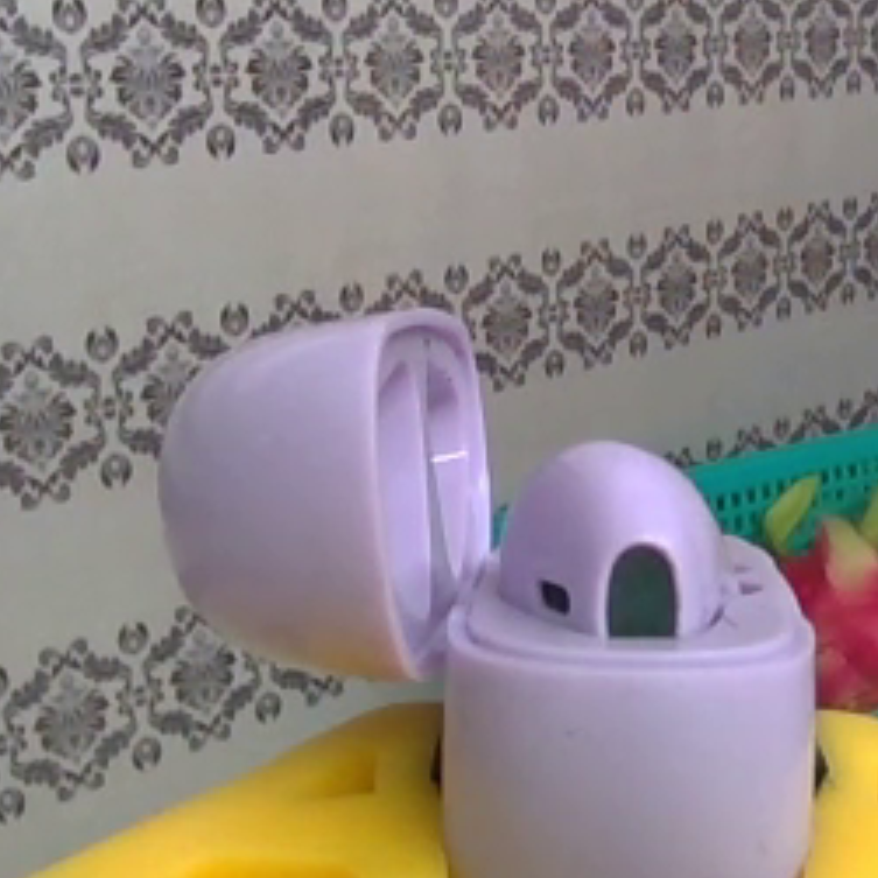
What's the lid seen at x=327, y=477's width (centimeters)? Round it.
about 2 centimeters
What's the distance to the lid seen at x=327, y=477 from the camera position (centimeters)? Round it.
about 8 centimeters
